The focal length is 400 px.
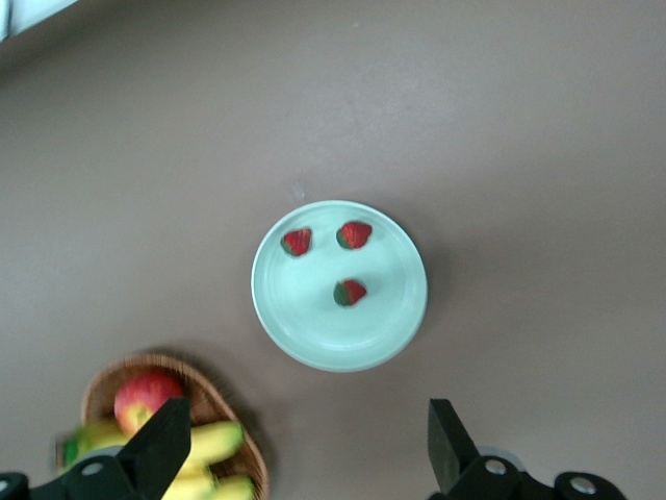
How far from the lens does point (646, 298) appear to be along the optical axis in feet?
1.445

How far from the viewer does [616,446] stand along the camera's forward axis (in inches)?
18.98

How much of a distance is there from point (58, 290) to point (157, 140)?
0.243 m

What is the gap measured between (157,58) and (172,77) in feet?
0.082

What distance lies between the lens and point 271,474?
0.546 metres

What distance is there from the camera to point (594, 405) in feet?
1.556

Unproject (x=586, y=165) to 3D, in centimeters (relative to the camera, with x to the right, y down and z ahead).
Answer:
(26.1, -9.3, 41.7)

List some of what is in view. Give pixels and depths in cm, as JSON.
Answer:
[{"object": "red apple", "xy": [146, 397], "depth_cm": 46.5}, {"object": "plate", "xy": [312, 318], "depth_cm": 47.9}]

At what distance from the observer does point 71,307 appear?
522 millimetres

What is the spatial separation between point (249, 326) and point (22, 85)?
15.09 inches

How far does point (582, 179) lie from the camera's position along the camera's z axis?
16.57 inches

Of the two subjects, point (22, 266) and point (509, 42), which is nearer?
point (509, 42)

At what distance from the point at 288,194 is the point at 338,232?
0.073 metres

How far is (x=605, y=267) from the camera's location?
438 millimetres

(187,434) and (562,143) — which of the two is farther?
(562,143)

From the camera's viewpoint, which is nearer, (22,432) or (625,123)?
(625,123)

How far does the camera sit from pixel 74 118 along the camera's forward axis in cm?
46.5

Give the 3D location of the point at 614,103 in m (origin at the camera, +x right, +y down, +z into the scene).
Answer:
(0.280, -0.152, 0.402)
